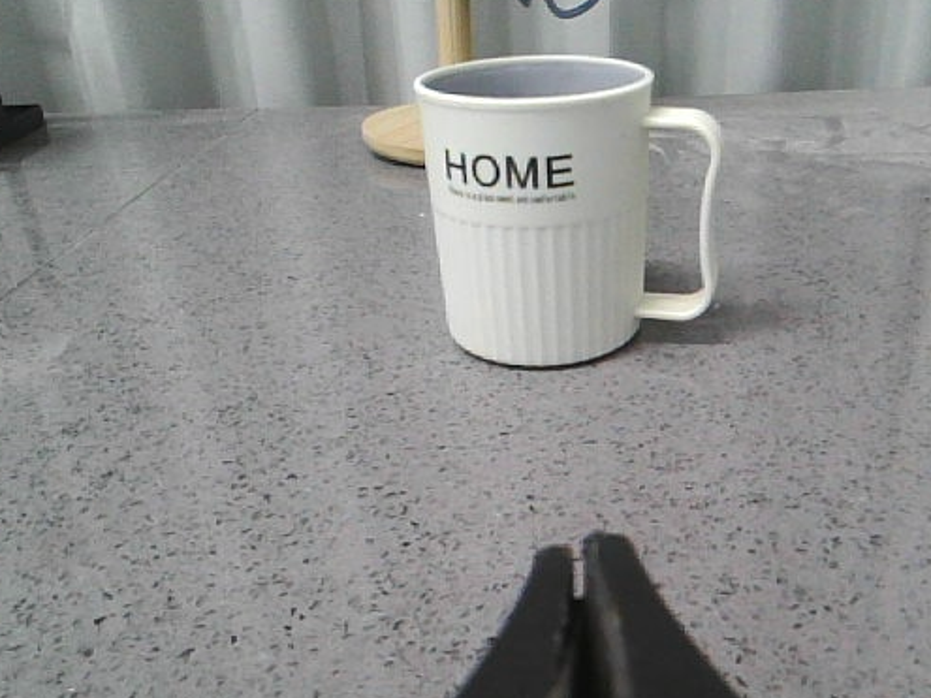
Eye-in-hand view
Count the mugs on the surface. One.
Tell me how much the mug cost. Can't tell from the photo.
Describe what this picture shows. A white mug with a word printed on it stands on a speckled grey surface, with a round wooden base and post behind it and dark gripper tips at the bottom edge.
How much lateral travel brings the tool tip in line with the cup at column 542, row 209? Probably 0.5 in left.
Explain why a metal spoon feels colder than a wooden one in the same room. Metal conducts heat away from your hand faster than wood does.
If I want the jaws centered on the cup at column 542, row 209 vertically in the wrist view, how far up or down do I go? Target offset 0.3 in up.
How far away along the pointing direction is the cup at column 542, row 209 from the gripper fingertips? It's 8.2 in.
